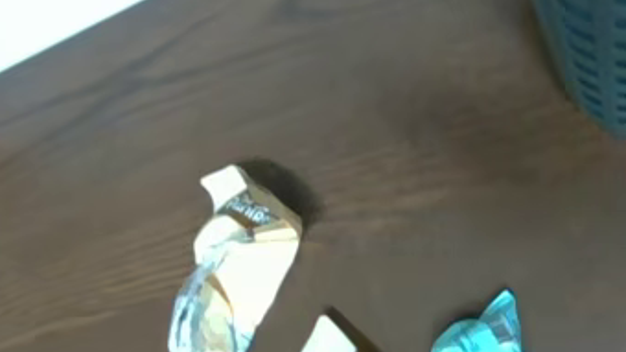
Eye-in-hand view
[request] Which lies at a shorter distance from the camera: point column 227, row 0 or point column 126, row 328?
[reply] Point column 126, row 328 is the nearer one.
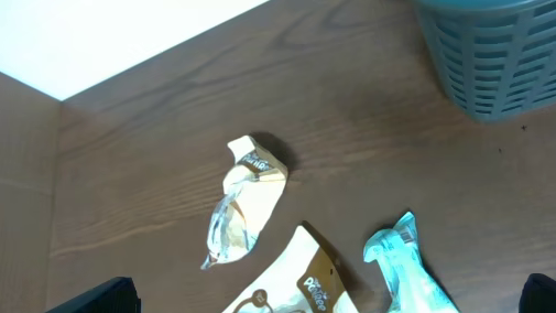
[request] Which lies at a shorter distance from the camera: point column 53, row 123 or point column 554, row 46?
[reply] Point column 554, row 46 is the nearer one.
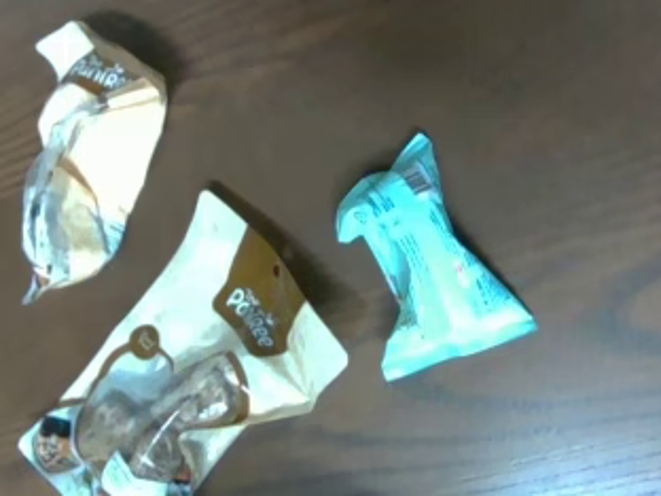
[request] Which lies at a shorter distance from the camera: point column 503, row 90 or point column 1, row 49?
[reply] Point column 503, row 90 is the nearer one.
